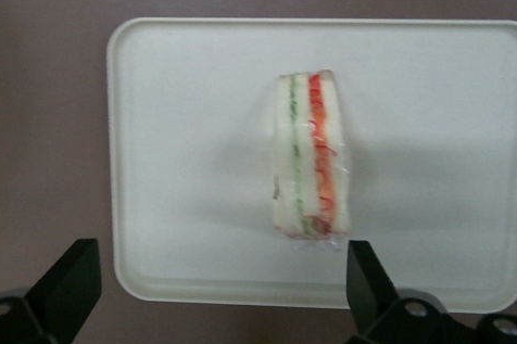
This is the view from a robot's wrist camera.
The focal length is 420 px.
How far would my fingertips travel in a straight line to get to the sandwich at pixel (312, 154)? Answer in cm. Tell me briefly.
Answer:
Estimated at 16.4 centimeters.
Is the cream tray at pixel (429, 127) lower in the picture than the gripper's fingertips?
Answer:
No.
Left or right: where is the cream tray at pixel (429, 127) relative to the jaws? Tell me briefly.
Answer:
Right, I think.
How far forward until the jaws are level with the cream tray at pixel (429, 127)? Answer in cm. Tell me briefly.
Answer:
Roughly 21.3 centimeters.
